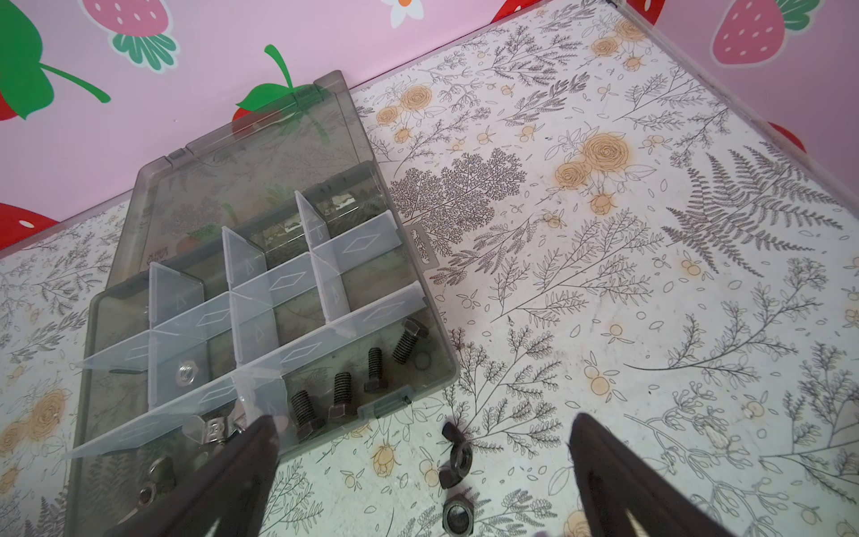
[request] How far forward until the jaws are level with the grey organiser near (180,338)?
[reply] Approx. 15.2 cm
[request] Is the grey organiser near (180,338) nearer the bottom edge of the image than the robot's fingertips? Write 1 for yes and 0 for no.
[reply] 0
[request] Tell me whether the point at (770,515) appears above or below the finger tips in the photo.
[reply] Below
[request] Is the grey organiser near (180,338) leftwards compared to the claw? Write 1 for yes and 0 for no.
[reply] 1
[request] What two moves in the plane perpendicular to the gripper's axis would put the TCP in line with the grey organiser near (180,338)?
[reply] Left 21.5 cm and down 9.1 cm
